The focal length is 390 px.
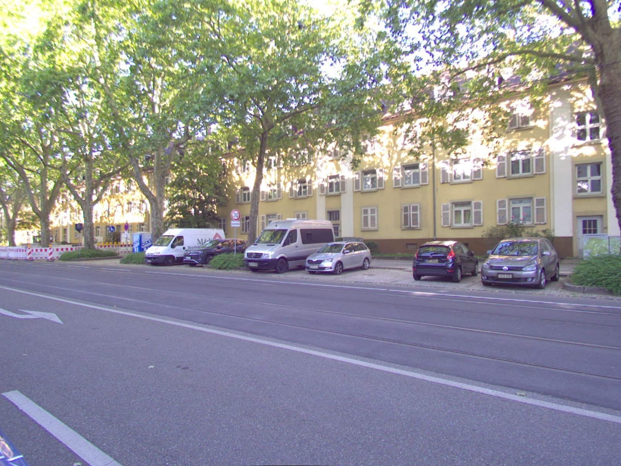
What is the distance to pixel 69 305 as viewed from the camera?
8.75 meters

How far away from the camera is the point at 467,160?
26.8 meters

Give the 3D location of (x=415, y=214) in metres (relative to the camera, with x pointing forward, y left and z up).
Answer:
(28.25, -7.55, 1.32)

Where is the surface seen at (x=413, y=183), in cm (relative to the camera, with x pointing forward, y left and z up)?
(2881, -751, 351)

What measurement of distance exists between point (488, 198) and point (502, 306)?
752 inches

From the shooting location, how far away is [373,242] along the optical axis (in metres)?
29.3

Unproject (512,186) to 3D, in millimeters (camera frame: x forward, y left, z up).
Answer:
(24769, -12551, 2816)

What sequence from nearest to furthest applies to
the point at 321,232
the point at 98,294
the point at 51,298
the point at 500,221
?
1. the point at 51,298
2. the point at 98,294
3. the point at 321,232
4. the point at 500,221

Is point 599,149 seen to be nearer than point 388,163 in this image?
Yes

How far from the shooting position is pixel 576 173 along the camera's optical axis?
75.2 feet

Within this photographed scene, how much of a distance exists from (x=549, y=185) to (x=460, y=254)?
43.3 ft

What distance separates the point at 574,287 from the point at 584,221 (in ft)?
44.1

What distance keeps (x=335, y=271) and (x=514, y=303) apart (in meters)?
9.26

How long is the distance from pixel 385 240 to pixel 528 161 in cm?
1043

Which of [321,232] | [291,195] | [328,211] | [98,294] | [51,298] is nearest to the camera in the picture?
[51,298]

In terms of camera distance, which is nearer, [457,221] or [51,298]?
[51,298]

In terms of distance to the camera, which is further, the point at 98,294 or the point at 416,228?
the point at 416,228

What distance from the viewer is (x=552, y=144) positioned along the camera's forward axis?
2356cm

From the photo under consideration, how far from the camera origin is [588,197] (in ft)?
73.7

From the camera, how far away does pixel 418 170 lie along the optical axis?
28284 mm

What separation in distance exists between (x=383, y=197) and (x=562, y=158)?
11.3m

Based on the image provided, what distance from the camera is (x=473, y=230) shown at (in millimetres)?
26050

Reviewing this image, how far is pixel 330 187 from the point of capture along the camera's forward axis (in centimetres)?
3317
